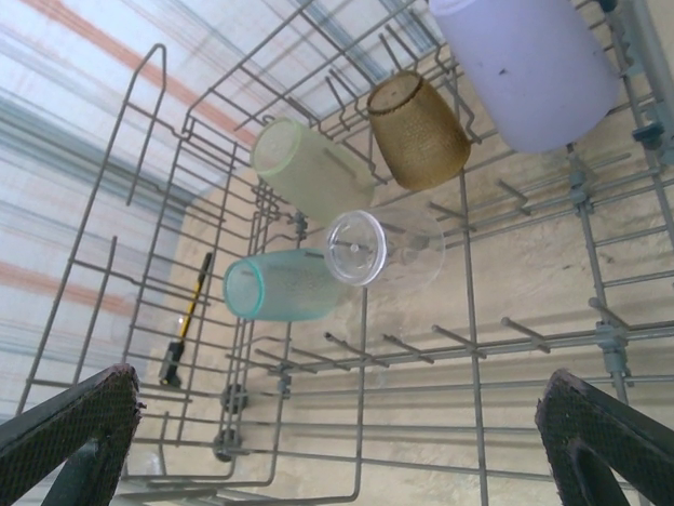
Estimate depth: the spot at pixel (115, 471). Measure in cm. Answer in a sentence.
From the viewpoint of this photo, the spot at pixel (115, 471) is 9 centimeters away.
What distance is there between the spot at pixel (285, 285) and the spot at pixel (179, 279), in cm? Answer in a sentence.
The straight-line distance between the spot at pixel (285, 285) and the spot at pixel (179, 279) is 49 centimeters.
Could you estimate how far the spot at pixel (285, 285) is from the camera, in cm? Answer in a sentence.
The estimated depth of the spot at pixel (285, 285) from the camera is 39 centimeters.
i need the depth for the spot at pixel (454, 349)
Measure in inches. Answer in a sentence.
Relative to the camera, the spot at pixel (454, 349) sits at a depth of 13 inches.
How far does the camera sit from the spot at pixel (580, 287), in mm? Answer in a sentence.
The camera sees the spot at pixel (580, 287) at a depth of 310 millimeters.
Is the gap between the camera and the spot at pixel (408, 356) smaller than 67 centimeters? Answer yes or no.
yes
